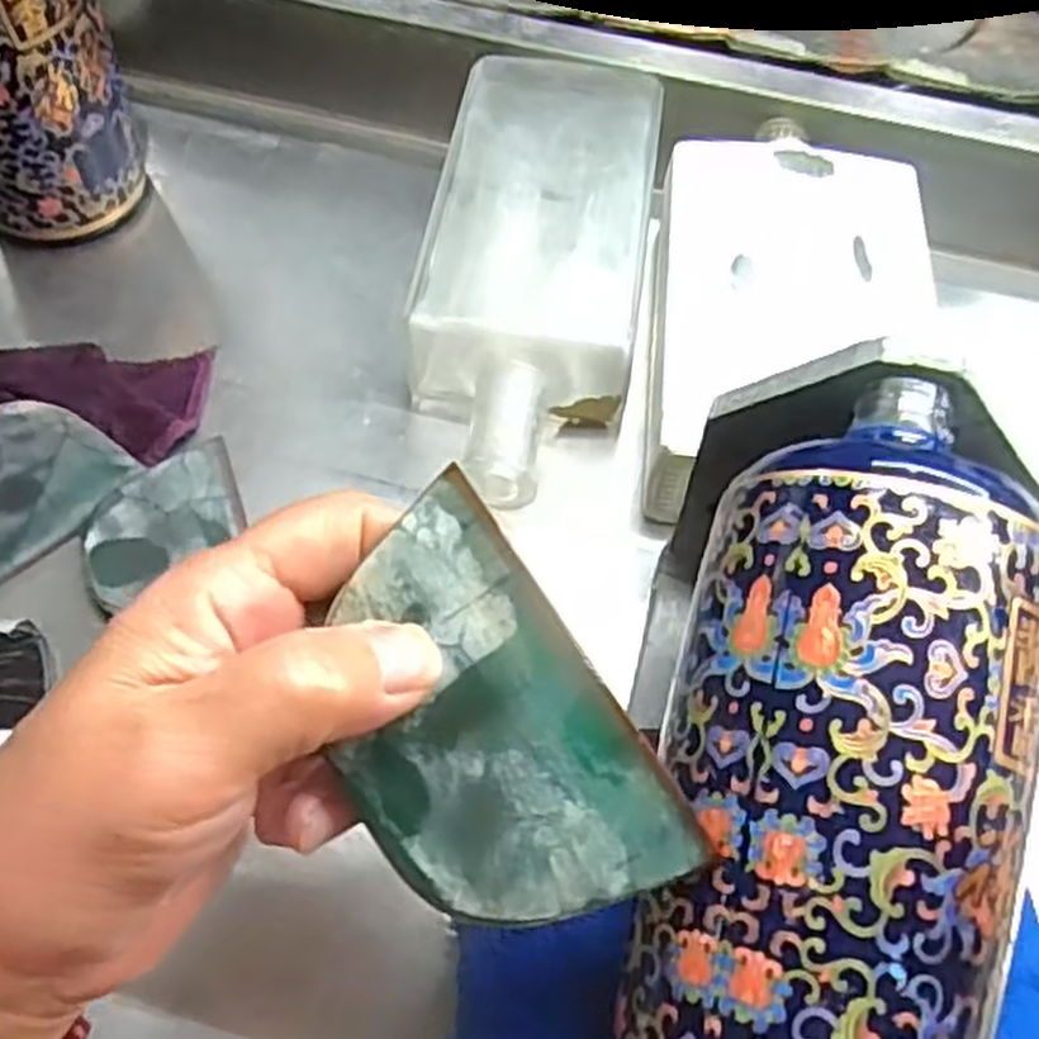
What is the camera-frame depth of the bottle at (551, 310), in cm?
41.8
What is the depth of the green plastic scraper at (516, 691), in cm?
21.1
